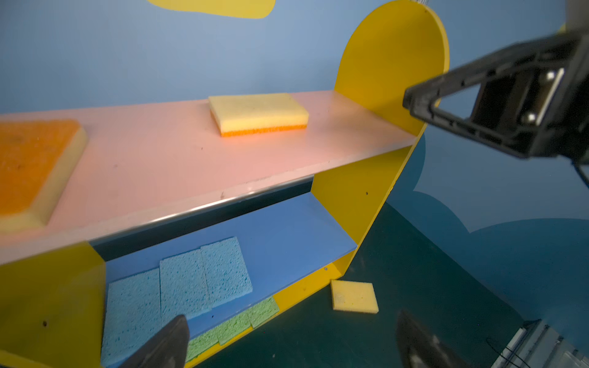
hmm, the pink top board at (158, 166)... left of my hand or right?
left
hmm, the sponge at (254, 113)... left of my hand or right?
left
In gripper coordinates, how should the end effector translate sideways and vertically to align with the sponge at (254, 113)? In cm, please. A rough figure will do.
left 4 centimeters, up 7 centimeters
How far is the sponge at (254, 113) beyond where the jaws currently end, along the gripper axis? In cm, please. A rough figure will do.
21 centimeters
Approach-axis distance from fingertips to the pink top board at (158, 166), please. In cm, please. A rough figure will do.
12 centimeters
